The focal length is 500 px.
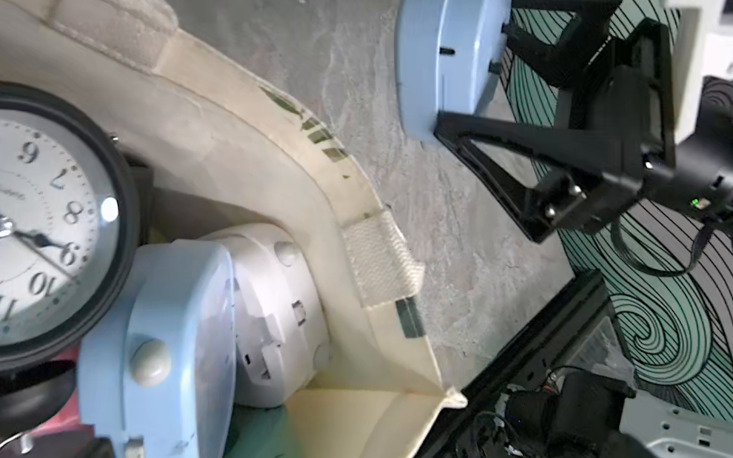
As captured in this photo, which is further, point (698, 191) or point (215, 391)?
point (698, 191)

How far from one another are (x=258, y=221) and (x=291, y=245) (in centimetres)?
2.6

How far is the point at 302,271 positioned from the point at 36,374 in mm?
126

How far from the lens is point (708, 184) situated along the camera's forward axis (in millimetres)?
248

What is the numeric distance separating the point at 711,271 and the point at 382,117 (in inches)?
20.22

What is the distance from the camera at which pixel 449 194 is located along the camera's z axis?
0.627 m

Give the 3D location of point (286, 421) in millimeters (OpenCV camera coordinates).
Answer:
(-41, 90, 267)

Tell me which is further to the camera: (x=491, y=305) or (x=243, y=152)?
(x=491, y=305)

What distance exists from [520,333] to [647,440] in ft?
0.717

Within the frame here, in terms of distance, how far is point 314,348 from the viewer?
0.895ft

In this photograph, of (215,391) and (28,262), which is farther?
(215,391)

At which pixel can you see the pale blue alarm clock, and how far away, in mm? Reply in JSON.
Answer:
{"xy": [453, 38], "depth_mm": 217}

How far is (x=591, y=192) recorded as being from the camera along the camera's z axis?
0.225 meters

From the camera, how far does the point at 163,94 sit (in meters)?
0.212

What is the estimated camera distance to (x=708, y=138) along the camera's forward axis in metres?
0.243

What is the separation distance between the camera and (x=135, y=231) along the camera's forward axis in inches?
7.18

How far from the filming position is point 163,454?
0.184 m

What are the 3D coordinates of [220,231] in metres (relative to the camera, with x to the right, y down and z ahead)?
(-0.080, 0.000, 0.272)
